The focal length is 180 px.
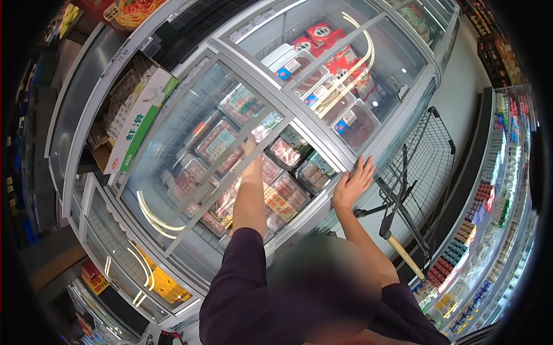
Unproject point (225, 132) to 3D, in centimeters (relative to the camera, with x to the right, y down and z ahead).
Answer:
(-22.3, -16.2, 74.5)

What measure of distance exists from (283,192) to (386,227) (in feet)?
1.492

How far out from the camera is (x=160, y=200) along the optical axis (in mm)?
715

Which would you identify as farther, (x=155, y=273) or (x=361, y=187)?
(x=155, y=273)

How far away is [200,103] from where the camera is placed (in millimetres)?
674

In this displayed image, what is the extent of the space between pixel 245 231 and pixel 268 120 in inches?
19.09

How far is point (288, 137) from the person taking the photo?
0.748 meters

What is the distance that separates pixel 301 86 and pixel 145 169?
78.4 cm

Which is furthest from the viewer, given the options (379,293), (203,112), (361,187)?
(203,112)

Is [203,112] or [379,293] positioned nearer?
[379,293]

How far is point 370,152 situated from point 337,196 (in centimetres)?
17.8

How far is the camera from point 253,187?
0.507m

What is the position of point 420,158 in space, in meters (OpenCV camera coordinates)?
(1.006, -0.080, 0.920)

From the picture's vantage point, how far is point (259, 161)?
0.596 metres

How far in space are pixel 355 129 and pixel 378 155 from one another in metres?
0.263

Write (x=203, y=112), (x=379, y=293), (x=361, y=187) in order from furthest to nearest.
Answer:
(x=203, y=112) → (x=361, y=187) → (x=379, y=293)

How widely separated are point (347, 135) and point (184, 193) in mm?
781

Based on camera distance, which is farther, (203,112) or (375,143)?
(203,112)

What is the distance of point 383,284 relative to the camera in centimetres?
24.1

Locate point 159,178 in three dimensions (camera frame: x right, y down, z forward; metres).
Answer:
(-0.587, 0.047, 0.748)

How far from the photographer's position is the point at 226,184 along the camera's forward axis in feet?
1.653

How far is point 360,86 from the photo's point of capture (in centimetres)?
81.4

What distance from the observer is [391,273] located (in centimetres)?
26.4
